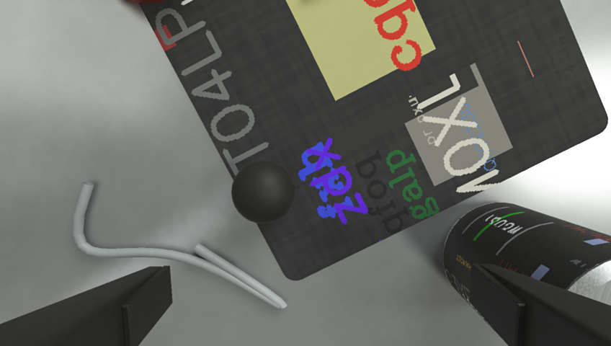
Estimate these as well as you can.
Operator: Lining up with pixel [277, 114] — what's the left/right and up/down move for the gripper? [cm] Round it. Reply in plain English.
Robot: Just 3 cm left and 6 cm up.
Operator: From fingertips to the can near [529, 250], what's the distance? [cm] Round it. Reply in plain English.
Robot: Roughly 11 cm.
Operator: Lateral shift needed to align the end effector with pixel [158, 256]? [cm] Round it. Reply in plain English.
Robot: My estimate is 11 cm left.
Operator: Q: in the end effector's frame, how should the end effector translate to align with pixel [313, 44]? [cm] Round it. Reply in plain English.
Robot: It needs 0 cm left and 11 cm up.
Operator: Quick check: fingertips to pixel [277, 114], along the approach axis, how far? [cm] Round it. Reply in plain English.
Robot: Pixel [277, 114] is 11 cm ahead.
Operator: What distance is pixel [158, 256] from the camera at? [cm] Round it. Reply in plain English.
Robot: Depth: 24 cm.
